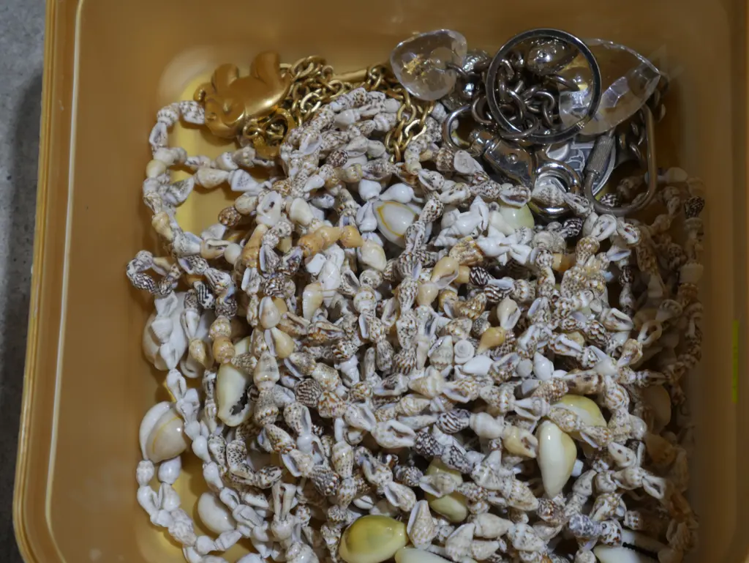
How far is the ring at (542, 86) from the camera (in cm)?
45.8
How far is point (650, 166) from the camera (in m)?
0.46
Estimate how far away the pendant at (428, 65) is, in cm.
45.8
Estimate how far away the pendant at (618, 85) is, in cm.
46.2
